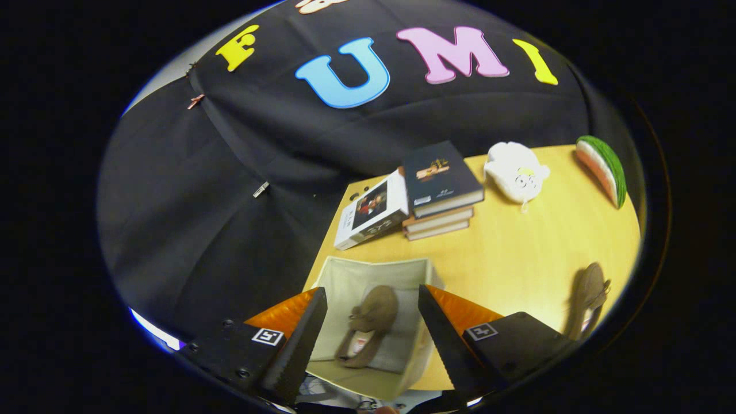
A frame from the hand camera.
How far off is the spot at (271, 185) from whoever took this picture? Approximately 892 mm.
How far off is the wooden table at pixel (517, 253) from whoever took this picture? Approximately 315 mm.
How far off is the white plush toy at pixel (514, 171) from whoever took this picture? Approximately 353 mm.
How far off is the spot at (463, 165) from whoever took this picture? Approximately 420 mm.
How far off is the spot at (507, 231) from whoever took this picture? Approximately 364 mm.
